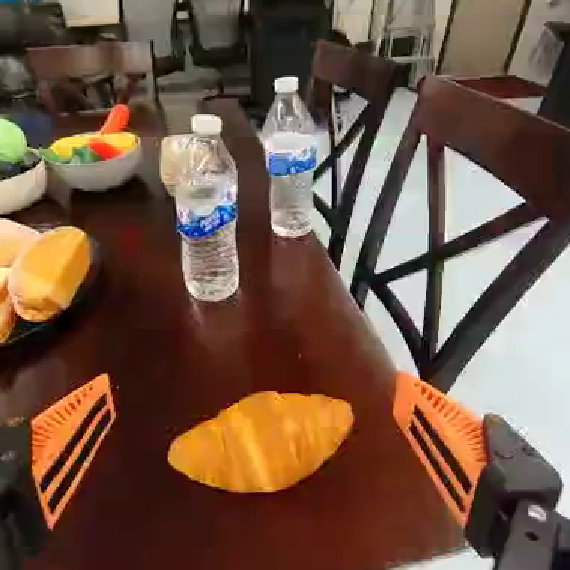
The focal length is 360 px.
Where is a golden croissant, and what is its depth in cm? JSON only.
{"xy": [263, 444], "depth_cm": 25.2}
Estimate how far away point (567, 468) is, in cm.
93.1
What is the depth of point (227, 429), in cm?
26.1
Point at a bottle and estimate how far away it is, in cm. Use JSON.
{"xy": [206, 184], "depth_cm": 34.5}
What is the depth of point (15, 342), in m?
0.374
